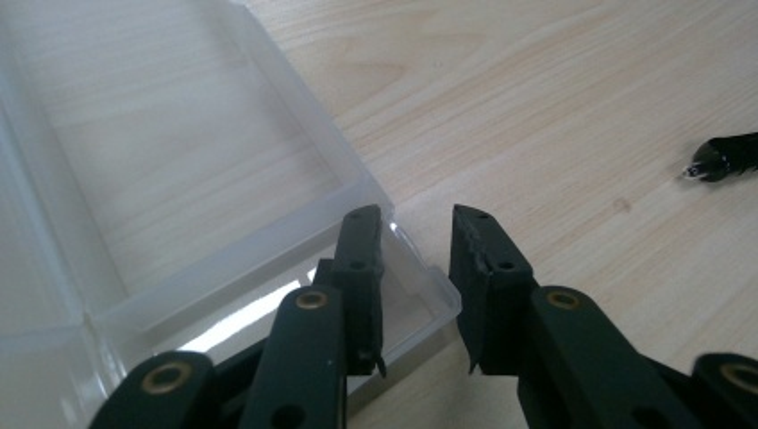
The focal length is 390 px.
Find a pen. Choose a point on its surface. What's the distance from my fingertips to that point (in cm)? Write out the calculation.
Where the fingertips would meet: at (412, 240), depth ≈ 11.4 cm
Pen: at (724, 156), depth ≈ 14.1 cm
Forward = object depth − fingertip depth = 14.1 − 11.4 = 2.7 cm
Right of the fingertips ≈ 11.7 cm
Down from the fingertips ≈ -2.9 cm
Straight-line distance = √(forward² + right² + down²) = √(2.7² + 11.7² + (-2.9)²) = 12.4 cm
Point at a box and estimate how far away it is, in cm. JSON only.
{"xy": [185, 177], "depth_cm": 12.1}
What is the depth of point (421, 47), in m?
0.157
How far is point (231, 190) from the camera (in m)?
0.121
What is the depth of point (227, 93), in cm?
13.6
